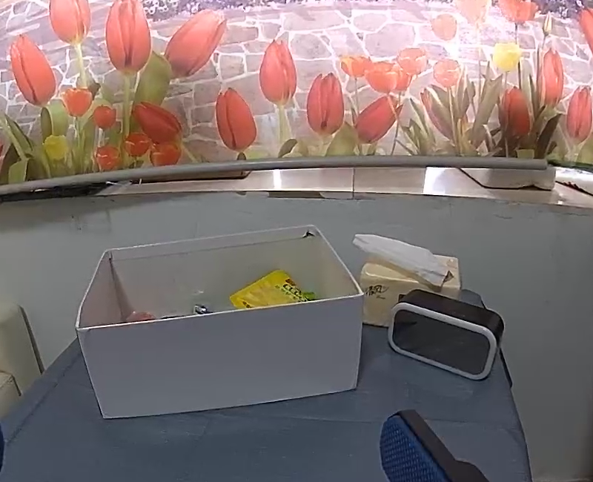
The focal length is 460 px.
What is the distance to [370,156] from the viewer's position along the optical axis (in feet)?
2.361

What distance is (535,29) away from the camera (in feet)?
2.022

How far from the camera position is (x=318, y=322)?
441 mm

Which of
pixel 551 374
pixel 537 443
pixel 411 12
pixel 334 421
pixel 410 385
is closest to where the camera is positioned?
pixel 334 421

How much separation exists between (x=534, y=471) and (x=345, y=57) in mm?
983

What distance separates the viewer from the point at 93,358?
402 millimetres

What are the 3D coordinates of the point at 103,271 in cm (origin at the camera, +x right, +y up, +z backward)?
(-24.3, -3.7, -53.9)

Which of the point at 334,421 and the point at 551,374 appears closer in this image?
the point at 334,421

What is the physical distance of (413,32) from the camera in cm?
63.3

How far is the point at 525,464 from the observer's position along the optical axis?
370mm

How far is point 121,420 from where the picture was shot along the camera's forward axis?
0.434m

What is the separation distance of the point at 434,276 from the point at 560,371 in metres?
0.494

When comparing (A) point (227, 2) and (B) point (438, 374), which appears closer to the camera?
(B) point (438, 374)

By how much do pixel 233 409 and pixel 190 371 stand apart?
68mm

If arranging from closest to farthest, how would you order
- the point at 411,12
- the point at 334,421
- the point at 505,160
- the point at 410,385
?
the point at 334,421
the point at 410,385
the point at 411,12
the point at 505,160

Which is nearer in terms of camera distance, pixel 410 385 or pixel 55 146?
pixel 410 385

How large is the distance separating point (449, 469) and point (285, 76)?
0.660 meters

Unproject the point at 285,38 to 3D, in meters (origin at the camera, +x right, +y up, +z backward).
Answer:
(-0.003, 0.307, -0.647)

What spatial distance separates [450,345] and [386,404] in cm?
10.5

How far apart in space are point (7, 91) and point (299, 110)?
0.529 m

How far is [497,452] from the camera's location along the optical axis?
1.269 ft

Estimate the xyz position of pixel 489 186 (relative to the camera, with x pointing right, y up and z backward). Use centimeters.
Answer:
(34.6, 10.0, -75.5)

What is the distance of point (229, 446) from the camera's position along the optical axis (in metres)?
0.407
